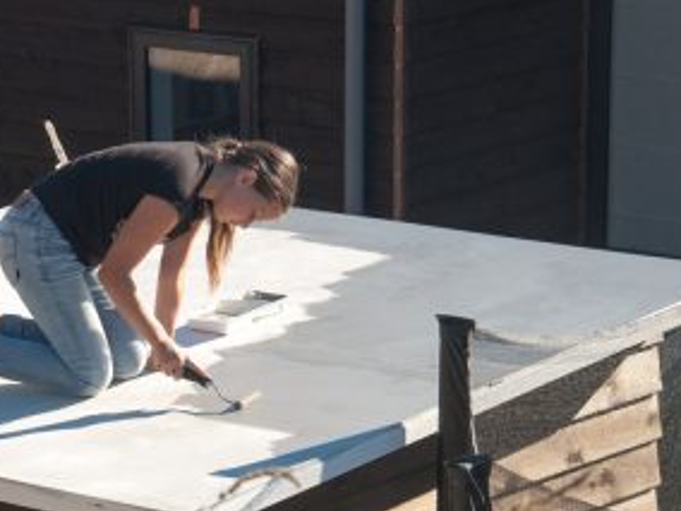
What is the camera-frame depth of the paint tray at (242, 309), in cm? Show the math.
Opposite edges: (195, 330), (282, 293)
True span across the line of sight ≈ 32.2 cm
Apparent span = √((282 - 195)² + (330 - 293)²) = 95 px
Focal length ≈ 2580 px
Depth = focal length × true span / apparent span = 2580 × 32.2 / 95 = 874.5 cm
